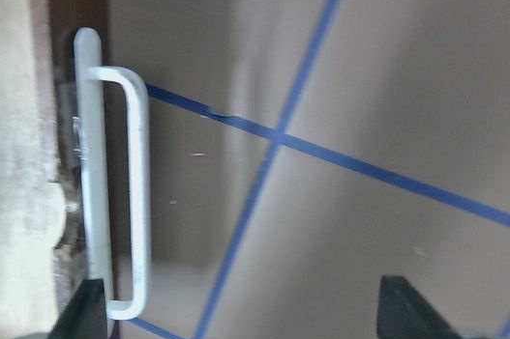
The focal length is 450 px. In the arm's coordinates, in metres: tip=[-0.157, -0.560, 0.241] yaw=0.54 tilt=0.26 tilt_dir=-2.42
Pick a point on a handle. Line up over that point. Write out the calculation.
Handle: at (89, 73)
Going straight down, the gripper lands at: (299, 155)
Offset right in the picture ≈ -0.106 m
Offset up in the picture ≈ 0.073 m
Picture right, in the arm's axes = (cos(yaw), sin(yaw)) = (cos(0.54), sin(0.54)) = (0.858, 0.514)
Picture up, in the arm's axes = (-sin(yaw), cos(yaw)) = (-0.514, 0.858)
Move = offset right · picture right + offset up · picture up = -0.106 · (0.858, 0.514) + 0.073 · (-0.514, 0.858) = (-0.128, 0.008) m
Target = tip + move = (-0.157, -0.560) + (-0.128, 0.008) = (-0.285, -0.552) m
Distance to move = √((-0.128)² + 0.008²) = 0.128 m
Lined up already (within 0.02 m)? 0.128 ≥ 0.02, so no
